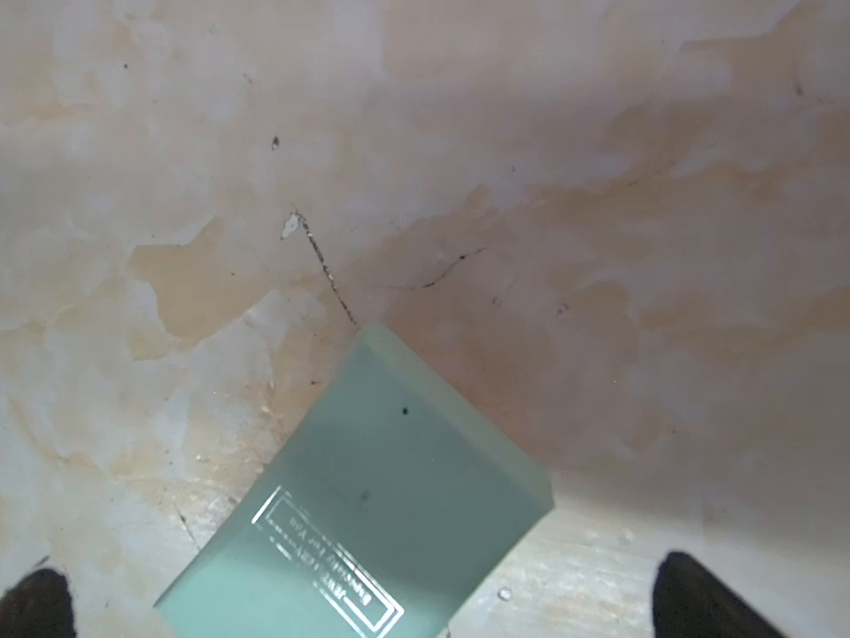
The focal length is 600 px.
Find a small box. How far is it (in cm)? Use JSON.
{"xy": [399, 495], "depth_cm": 12.5}
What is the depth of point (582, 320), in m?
0.144
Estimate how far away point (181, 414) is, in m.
0.167
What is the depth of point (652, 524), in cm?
14.0
